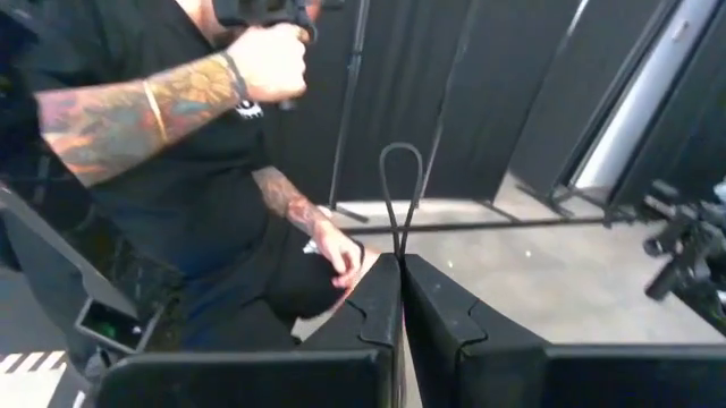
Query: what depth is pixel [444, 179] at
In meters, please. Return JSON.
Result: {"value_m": 2.276}
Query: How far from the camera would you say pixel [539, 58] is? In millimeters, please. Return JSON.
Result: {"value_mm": 1955}
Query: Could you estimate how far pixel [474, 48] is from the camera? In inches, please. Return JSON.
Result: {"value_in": 71.1}
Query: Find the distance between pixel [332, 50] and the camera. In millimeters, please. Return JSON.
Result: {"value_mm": 1611}
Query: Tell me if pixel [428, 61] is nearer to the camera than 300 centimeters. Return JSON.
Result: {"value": true}
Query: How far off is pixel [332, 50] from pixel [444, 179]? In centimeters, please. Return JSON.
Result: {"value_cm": 105.1}
